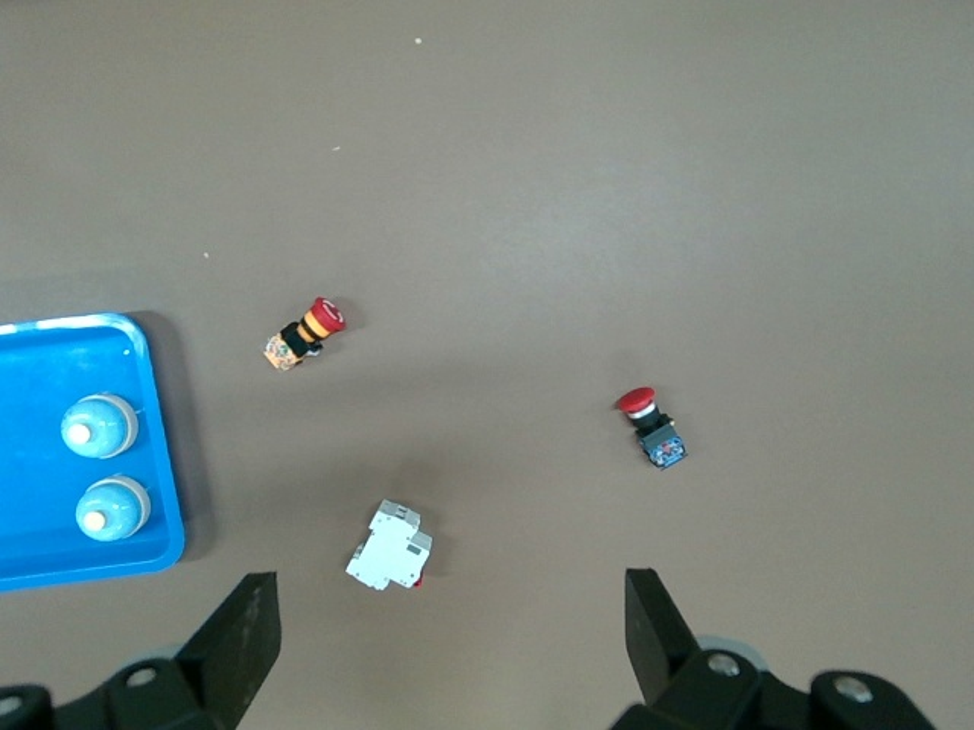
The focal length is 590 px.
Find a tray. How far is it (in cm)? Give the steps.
Location: (69, 358)
Endpoints: (63, 319), (94, 579)
Span in pixels = √((94 − 63)² + (579 − 319)²) = 262 px
True span ≈ 26.2 cm
Distance = focal length × true span / span in pixels = 590 × 26.2 / 262 = 59.0 cm
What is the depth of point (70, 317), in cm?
58.9
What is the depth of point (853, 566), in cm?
62.7
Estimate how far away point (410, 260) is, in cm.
58.4
